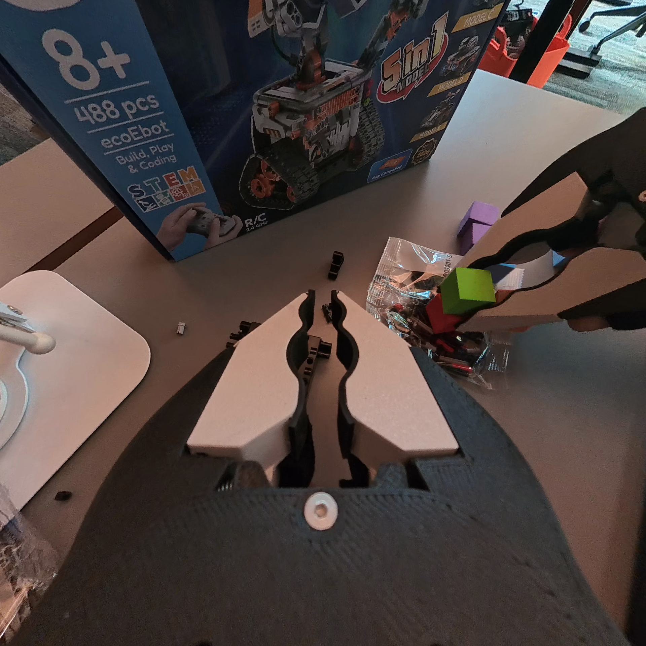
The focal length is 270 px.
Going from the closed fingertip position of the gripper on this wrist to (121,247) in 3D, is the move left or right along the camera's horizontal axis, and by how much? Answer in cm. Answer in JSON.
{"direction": "left", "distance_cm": 20.0}

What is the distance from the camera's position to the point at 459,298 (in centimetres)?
18.1

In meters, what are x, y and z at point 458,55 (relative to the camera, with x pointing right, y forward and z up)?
(0.110, 0.219, 0.216)

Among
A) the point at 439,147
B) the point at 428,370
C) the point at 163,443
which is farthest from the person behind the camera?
the point at 439,147

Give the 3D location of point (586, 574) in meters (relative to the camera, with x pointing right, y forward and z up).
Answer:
(0.165, 0.170, -0.158)

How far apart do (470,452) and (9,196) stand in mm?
472

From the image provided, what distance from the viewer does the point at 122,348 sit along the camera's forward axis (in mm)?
224

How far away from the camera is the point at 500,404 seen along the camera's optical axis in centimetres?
21.2

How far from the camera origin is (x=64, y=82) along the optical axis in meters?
0.127

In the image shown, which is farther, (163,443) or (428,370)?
(428,370)

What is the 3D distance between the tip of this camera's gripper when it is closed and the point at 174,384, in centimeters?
14.9

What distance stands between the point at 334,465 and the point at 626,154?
242mm

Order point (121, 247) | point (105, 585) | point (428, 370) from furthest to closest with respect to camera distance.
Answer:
point (121, 247)
point (428, 370)
point (105, 585)

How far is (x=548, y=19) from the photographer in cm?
98.4

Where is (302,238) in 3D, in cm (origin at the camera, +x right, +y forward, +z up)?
(-2.1, 27.7, 8.7)

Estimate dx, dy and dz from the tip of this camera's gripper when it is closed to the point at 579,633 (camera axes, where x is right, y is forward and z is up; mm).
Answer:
(36, -114, -59)

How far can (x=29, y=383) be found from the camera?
0.691 feet

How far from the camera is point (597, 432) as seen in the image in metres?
0.204

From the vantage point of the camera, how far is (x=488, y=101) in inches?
14.80

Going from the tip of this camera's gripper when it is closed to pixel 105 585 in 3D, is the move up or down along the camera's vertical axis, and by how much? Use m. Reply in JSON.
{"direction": "down", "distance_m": 0.055}

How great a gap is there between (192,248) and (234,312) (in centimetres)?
7.7

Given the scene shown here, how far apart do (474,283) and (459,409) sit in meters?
0.140

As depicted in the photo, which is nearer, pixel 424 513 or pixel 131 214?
pixel 424 513

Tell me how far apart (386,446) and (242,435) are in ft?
0.114

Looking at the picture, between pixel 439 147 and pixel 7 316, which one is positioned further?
pixel 439 147

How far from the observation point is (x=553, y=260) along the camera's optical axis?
0.871 ft

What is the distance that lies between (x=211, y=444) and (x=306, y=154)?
0.237 m
